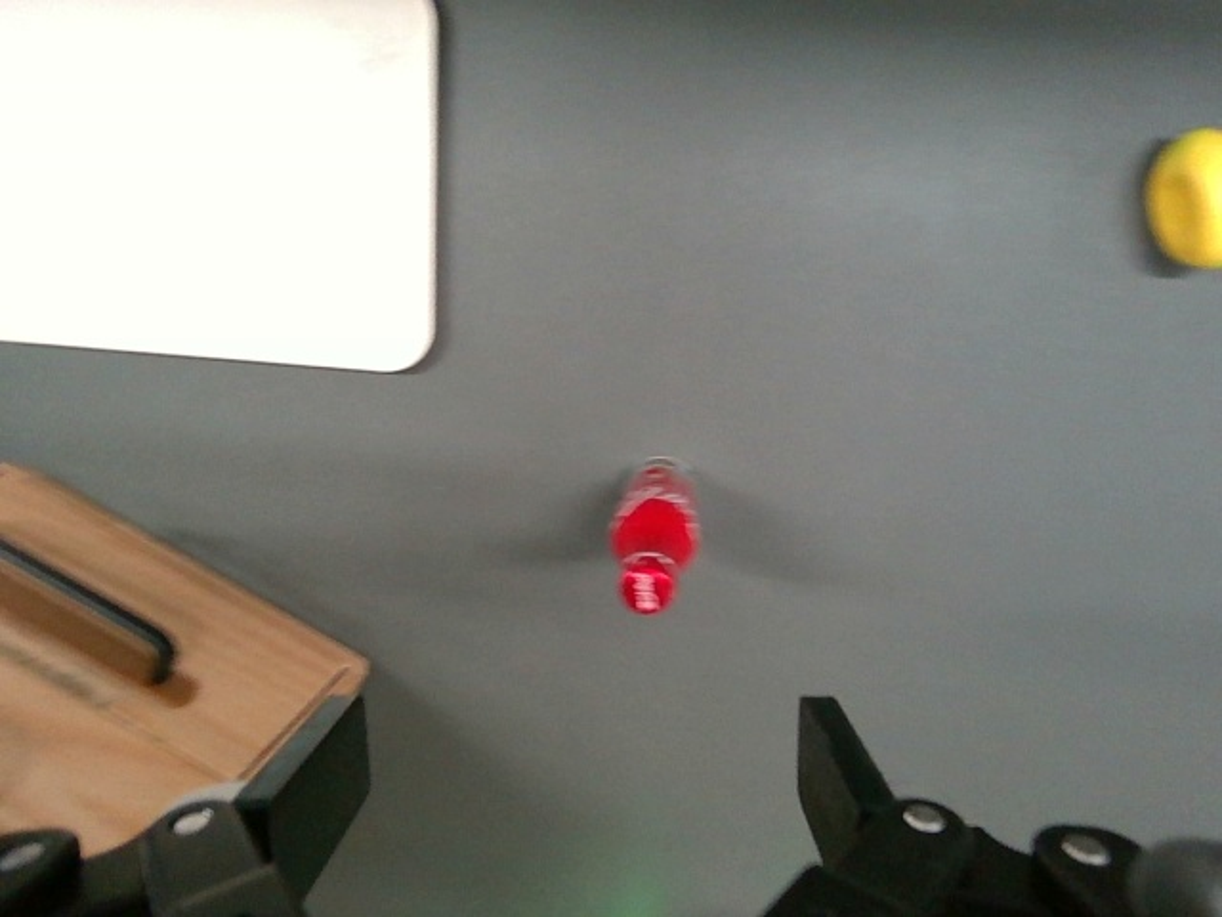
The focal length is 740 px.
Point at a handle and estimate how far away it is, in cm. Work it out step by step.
Location: (111, 631)
Opposite edges: (66, 641), (94, 591)
Apparent span = √((94 − 66)² + (641 − 591)²) = 57 px
True span ≈ 3.9 cm
Depth = focal length × true span / apparent span = 740 × 3.9 / 57 = 50.6 cm
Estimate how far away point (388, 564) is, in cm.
59.8
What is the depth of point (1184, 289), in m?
0.500
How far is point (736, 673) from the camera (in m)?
0.595
